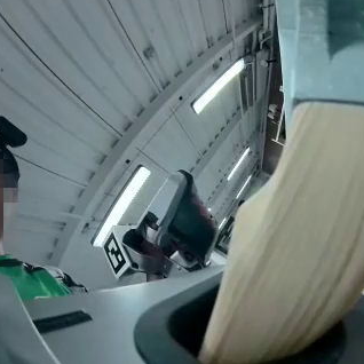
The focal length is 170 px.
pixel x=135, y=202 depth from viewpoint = 3.1 m
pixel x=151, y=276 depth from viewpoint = 0.2 m
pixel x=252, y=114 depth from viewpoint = 3.9 m
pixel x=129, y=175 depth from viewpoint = 2.7 m
